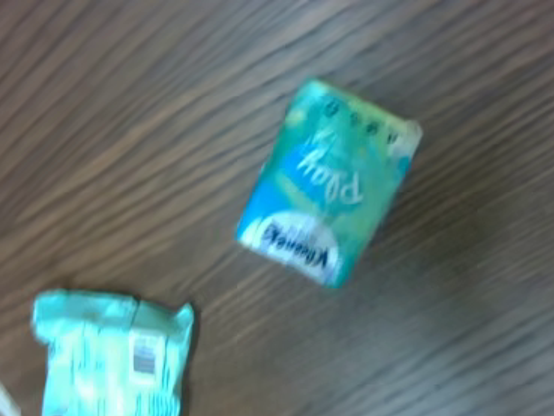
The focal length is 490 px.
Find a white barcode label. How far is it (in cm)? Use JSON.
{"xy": [146, 343], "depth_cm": 23.9}
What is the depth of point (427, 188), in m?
0.215
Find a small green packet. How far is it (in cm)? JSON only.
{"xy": [116, 338], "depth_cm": 23.9}
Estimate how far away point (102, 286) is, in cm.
25.6
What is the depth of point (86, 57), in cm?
22.1
